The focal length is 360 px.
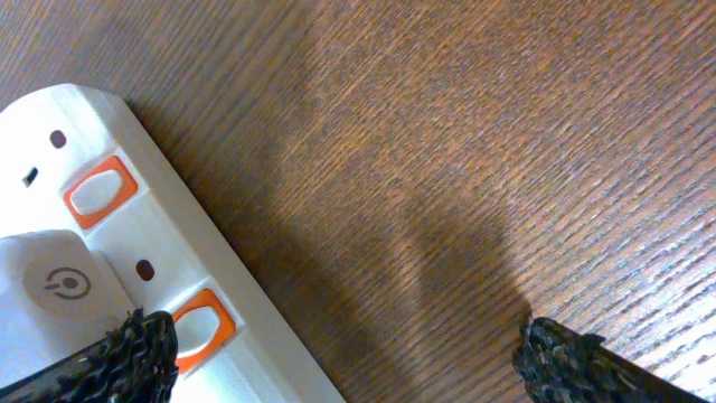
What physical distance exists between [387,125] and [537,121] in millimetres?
42

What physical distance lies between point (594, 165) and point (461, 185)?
0.112 feet

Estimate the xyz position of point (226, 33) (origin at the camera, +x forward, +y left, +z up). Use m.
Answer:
(0.130, 0.046, 0.060)

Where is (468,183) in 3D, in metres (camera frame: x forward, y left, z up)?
(0.104, -0.033, 0.005)

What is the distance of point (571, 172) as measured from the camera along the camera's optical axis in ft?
0.316

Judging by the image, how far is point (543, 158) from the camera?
0.098m

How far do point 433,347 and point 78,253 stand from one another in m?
0.102

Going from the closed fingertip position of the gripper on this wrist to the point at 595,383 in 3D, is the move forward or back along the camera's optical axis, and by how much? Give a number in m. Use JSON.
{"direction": "back", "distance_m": 0.026}

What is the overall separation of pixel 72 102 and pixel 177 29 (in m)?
0.045

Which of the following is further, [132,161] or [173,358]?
[132,161]

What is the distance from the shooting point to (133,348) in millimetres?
77

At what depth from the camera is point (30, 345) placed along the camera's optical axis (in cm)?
7.7

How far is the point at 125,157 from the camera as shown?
0.381 ft

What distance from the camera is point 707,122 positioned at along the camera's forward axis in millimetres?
87

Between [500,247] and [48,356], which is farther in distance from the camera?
[500,247]

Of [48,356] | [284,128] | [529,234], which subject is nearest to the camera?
[48,356]

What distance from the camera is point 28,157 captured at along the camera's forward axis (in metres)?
0.122

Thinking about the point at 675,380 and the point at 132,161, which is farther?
the point at 132,161

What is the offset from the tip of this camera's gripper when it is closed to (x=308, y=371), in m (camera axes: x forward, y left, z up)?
(0.014, 0.014, -0.016)

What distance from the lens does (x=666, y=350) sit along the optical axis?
0.090m

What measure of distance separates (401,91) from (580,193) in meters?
0.057

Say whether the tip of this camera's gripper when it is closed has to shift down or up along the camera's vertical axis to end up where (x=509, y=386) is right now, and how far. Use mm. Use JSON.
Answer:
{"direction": "down", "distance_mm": 17}

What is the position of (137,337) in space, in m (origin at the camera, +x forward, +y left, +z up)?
(0.079, 0.048, -0.030)

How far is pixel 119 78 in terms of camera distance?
0.146 meters

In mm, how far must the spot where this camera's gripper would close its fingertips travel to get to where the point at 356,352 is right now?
24

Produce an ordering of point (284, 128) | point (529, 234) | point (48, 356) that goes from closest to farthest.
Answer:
1. point (48, 356)
2. point (529, 234)
3. point (284, 128)
